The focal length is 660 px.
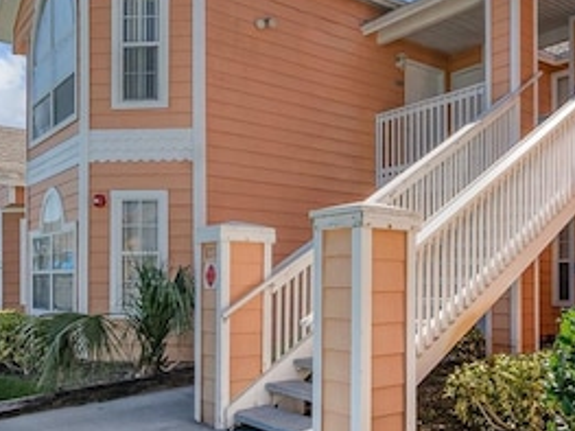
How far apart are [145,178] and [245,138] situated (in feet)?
4.89

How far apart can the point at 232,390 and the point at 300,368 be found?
0.69 meters

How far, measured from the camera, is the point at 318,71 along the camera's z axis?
10184mm

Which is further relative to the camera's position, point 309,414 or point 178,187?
point 178,187

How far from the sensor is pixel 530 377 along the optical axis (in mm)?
4926

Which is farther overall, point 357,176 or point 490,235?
point 357,176

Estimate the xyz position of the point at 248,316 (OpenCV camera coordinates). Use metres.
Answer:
(-0.34, 0.94, 6.11)

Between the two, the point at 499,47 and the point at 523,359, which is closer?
the point at 523,359

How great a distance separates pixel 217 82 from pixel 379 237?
556 centimetres

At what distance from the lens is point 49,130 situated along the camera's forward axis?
11.3 m

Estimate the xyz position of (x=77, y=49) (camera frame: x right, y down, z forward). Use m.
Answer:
(-2.91, -2.33, 9.98)

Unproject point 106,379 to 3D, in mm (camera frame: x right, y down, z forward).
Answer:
(-2017, 1882, 7668)

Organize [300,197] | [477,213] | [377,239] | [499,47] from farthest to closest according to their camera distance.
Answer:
1. [300,197]
2. [499,47]
3. [477,213]
4. [377,239]

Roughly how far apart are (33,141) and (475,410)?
952cm

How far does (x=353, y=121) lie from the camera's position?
34.6 ft

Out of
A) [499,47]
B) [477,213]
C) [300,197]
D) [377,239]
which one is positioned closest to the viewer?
[377,239]

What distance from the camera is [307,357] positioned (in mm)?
6295

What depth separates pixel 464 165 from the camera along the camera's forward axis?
7436 mm

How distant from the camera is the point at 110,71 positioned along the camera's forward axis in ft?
31.8

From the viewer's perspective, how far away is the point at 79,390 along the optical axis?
7.20 m

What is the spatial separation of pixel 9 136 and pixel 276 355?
1997 cm

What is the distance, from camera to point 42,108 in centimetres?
1178

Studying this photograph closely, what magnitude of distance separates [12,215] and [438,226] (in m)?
12.7
